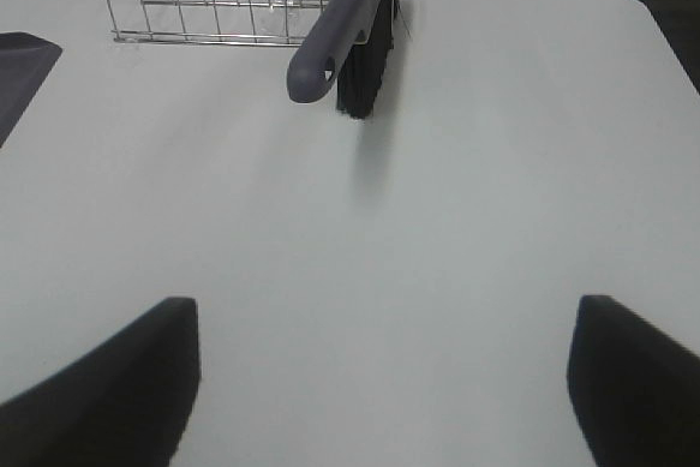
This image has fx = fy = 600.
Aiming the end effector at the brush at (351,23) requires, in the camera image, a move up.
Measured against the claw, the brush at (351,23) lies left.
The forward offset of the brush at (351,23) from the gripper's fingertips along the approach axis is thirty-five centimetres.
